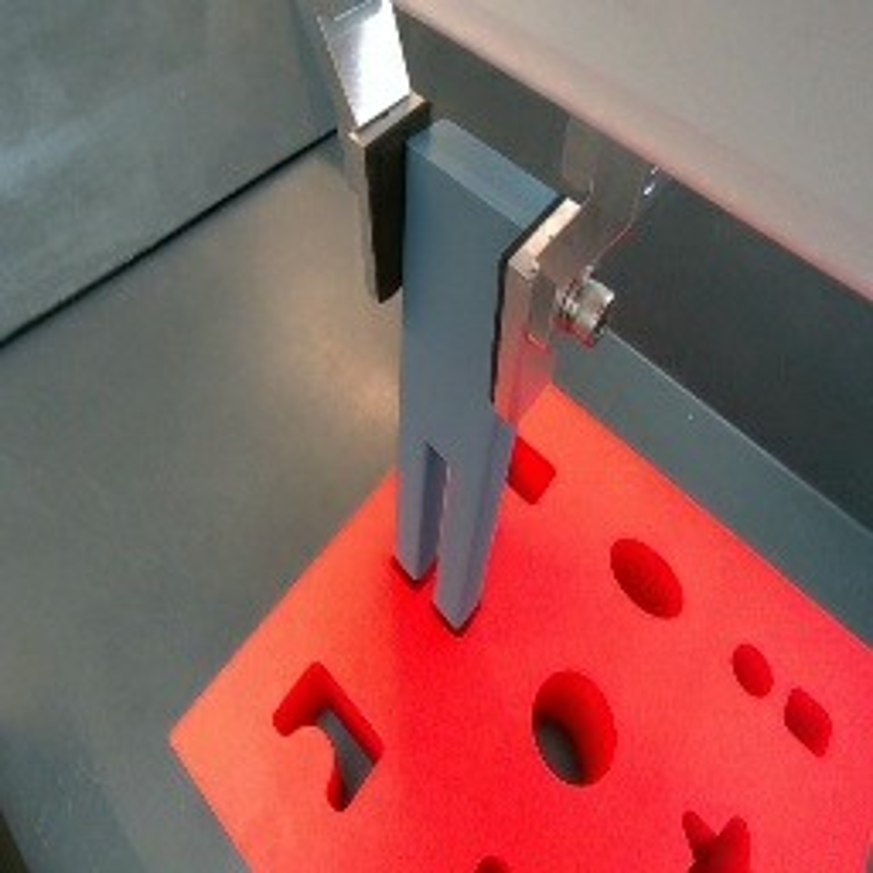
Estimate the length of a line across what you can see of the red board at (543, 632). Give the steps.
True size ≈ 27.3 cm
Edges: (257, 632), (847, 632)
Size in the image = 847 - 257 = 590 px
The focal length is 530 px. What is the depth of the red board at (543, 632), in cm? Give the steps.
Distance from the camera = focal length · true size / size in the image = 530 · 27.3 / 590 = 24.5 cm
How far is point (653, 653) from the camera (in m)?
0.238
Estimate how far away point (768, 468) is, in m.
0.355
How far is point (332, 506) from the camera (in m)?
0.320
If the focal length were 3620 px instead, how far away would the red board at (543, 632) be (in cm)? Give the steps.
Distance from the camera = focal length · true size / size in the image = 3620 · 27.3 / 590 = 167.5 cm
